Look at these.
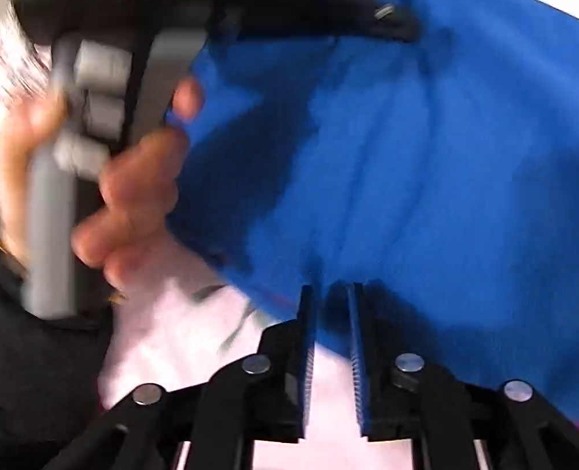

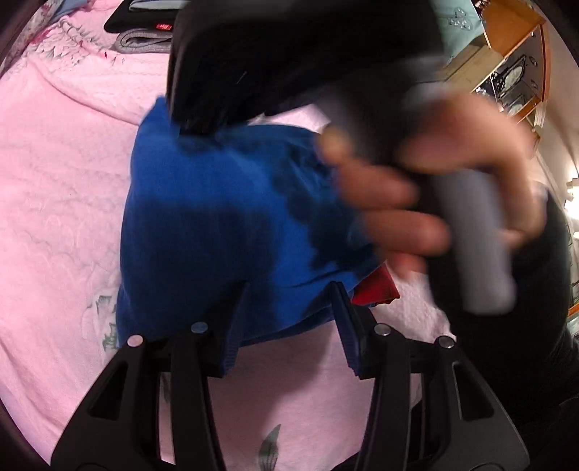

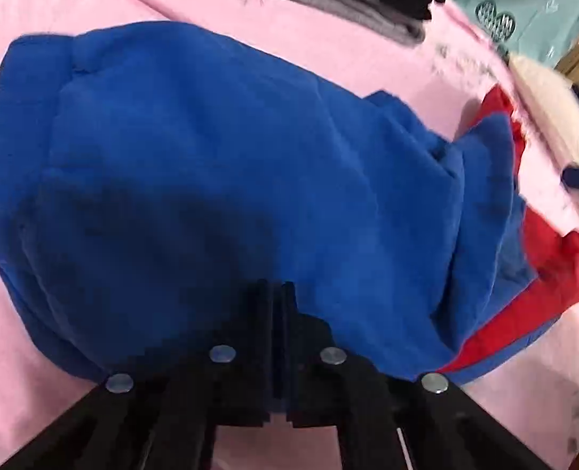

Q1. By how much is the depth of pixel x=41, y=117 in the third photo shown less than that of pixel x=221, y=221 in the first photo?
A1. 9.7 cm

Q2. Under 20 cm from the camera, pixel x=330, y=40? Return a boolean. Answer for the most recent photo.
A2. false

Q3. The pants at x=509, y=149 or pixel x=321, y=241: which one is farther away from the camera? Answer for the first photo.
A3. pixel x=321, y=241

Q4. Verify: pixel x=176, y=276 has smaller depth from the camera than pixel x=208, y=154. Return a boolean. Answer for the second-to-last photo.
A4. true

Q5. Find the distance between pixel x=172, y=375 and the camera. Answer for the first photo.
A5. 15.6 cm

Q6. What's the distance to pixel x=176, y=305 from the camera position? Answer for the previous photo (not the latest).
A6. 8.7 cm

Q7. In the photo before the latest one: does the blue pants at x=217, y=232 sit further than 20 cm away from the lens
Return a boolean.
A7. false

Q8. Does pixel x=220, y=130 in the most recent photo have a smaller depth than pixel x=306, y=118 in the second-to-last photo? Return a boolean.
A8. true

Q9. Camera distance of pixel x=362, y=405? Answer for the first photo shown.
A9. 6.9 cm

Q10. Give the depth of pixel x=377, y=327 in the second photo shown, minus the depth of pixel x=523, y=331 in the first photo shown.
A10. -2.3 cm

